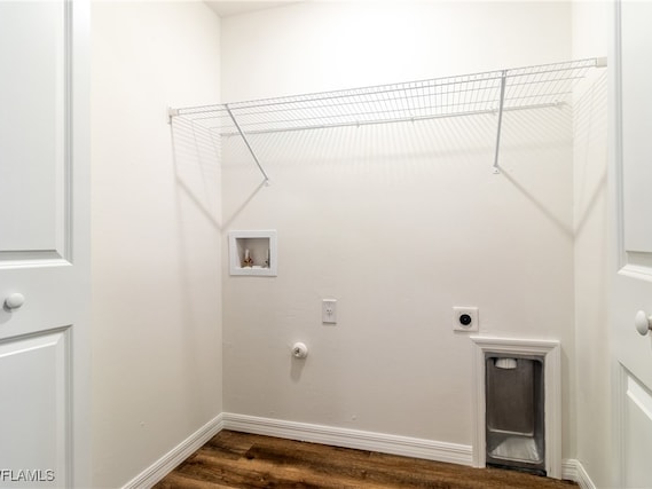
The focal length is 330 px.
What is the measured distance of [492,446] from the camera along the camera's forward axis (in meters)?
1.57

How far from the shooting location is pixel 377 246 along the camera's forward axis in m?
1.69

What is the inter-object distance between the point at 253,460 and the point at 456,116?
6.47 ft

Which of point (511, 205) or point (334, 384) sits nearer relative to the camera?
point (511, 205)

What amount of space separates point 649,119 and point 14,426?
1541 mm

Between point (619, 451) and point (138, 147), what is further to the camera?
point (138, 147)

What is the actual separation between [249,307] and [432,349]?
1.03 m

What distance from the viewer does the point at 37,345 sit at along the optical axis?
808mm

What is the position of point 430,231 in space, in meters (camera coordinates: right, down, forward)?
(0.52, -0.06, 1.61)

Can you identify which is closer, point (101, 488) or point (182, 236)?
point (101, 488)

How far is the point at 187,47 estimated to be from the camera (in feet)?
5.66

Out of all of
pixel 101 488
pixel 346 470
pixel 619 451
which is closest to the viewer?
pixel 619 451

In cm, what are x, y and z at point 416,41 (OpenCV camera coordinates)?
(46, -102, 162)

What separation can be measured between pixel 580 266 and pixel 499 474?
1024mm

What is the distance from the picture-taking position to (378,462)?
5.27 ft

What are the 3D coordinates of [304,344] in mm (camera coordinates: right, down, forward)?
(-117, 550, 1809)

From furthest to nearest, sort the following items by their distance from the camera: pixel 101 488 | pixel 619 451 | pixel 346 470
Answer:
pixel 346 470
pixel 101 488
pixel 619 451

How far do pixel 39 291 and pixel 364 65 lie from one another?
5.35ft

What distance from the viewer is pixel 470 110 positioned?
1553mm

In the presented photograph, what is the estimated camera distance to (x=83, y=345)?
0.91 metres

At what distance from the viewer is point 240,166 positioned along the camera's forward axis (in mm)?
1920

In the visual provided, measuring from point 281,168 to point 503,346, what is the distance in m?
1.45

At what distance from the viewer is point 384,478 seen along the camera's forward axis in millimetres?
1490
